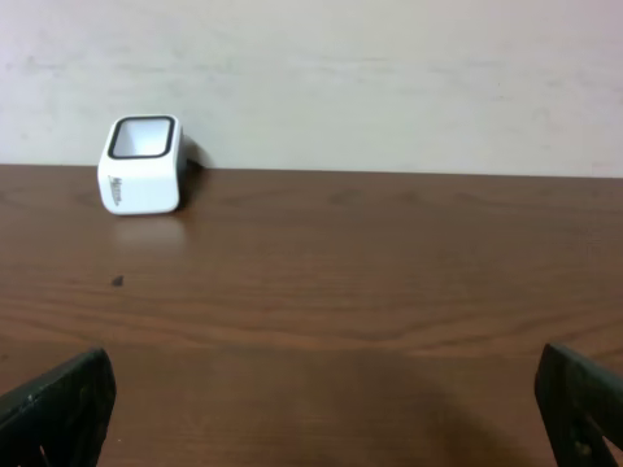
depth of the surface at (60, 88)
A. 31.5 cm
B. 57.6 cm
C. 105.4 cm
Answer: B
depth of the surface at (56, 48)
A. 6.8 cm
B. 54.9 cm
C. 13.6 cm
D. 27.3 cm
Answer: B
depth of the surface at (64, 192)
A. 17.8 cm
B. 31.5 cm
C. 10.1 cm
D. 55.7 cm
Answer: D
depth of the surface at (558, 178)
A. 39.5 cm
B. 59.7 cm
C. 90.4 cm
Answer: B
